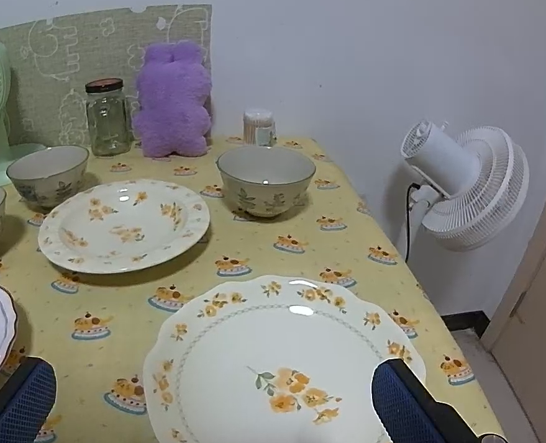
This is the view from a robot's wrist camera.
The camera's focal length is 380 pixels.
### Next, the distance between the white floor fan at x=468, y=184 and the spot at x=284, y=72.
Options: 26 cm | 43 cm
43 cm

### Who is nearer to the camera, the white floor fan at x=468, y=184 or the spot at x=312, y=380?
Options: the white floor fan at x=468, y=184 | the spot at x=312, y=380
the spot at x=312, y=380

### Say how far the spot at x=287, y=245 is from the spot at x=523, y=197.
Options: 51 cm | 22 cm | 77 cm | 33 cm
51 cm

### which one is more distant the spot at x=523, y=197 or the spot at x=287, y=245
Options: the spot at x=523, y=197 | the spot at x=287, y=245
the spot at x=523, y=197

### does the spot at x=189, y=297 sit further than 54 cm away from the lens
Options: No | Yes
No

### From this vantage point, how far off is the spot at x=358, y=159?
Options: 88 cm | 144 cm | 54 cm
88 cm

### How far does the spot at x=370, y=55 lie from the point of view of this shot?
Options: 50 cm | 115 cm | 76 cm
76 cm

### Depth estimate for the spot at x=284, y=72, please.
Options: 153 cm | 75 cm
75 cm

